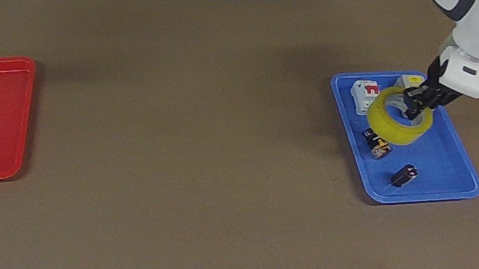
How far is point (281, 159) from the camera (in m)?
0.943
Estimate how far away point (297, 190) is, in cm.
90.0
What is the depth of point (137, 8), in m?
1.219
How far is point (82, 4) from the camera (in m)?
1.225
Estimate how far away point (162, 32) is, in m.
1.167
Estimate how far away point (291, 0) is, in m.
1.248
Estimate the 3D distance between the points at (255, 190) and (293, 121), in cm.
20.6
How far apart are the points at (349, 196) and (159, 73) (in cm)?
53.6
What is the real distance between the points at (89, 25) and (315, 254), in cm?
81.6
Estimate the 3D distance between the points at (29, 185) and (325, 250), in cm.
63.7
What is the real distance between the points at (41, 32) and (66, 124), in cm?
31.7
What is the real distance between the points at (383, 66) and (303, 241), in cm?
53.9
